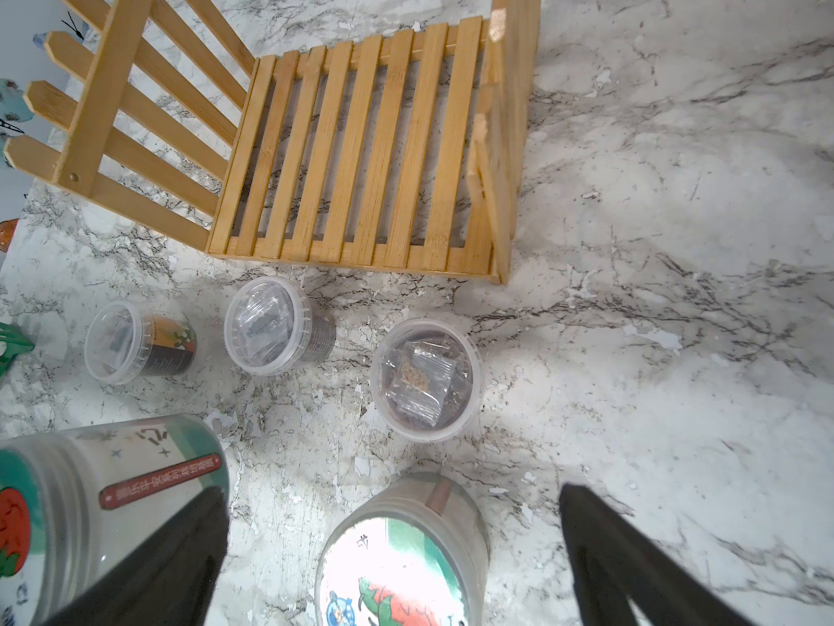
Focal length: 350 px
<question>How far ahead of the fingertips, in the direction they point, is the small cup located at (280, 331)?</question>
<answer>0.158 m</answer>
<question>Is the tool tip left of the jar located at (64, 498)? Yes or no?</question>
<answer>no</answer>
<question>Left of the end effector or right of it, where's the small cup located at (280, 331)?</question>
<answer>left</answer>
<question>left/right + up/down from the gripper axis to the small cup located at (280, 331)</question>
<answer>left 0.078 m / down 0.038 m</answer>
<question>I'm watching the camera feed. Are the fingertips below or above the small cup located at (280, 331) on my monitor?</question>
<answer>below</answer>
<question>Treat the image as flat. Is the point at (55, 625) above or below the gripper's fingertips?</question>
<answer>below</answer>
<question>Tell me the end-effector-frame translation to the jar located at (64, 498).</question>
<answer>left 0.122 m / down 0.030 m / forward 0.025 m</answer>
